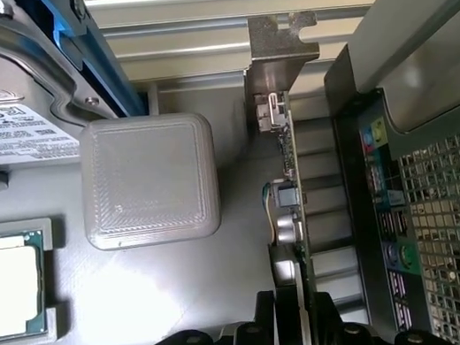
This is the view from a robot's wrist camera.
Vertical direction in the photo, the gpu to the silver end bracket: up.
If the grey square block at (x=149, y=178) were picked up and set down at the silver end bracket, it would have traveled across the image to the right.
The way the silver end bracket must go, vertically in the frame, to land at the processor chip is down.
